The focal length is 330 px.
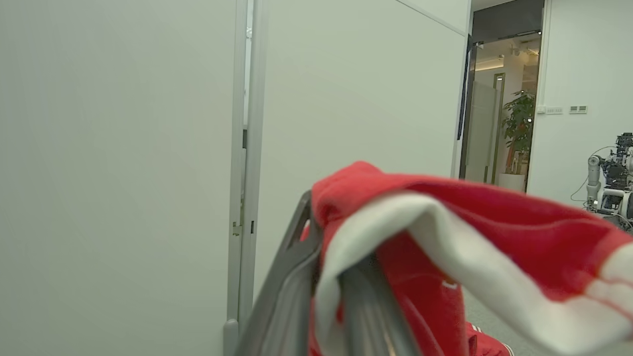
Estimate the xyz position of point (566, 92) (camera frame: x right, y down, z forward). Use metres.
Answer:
(2.631, -0.903, 3.368)

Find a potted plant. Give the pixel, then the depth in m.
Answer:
(518, 128), 3.772 m

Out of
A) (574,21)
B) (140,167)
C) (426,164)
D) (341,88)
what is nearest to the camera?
(140,167)

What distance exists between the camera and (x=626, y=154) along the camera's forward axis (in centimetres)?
231.5

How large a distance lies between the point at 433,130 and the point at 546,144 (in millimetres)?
3036

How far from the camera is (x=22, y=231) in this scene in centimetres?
55.8

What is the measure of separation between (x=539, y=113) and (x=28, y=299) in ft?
14.287

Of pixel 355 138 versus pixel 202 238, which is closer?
pixel 202 238

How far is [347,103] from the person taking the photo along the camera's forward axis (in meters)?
1.011

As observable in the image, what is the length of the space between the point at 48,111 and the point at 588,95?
4249 mm

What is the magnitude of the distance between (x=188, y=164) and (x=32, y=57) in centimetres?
32.9

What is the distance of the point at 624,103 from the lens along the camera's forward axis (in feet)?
9.869

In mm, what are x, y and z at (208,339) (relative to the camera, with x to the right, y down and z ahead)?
(-272, 410, 808)

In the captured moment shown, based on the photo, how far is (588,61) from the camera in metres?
3.205

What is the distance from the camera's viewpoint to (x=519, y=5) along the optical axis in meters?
3.647

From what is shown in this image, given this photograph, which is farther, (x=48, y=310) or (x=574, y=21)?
(x=574, y=21)

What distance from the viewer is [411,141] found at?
1227mm

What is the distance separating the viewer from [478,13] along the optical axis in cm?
399.7
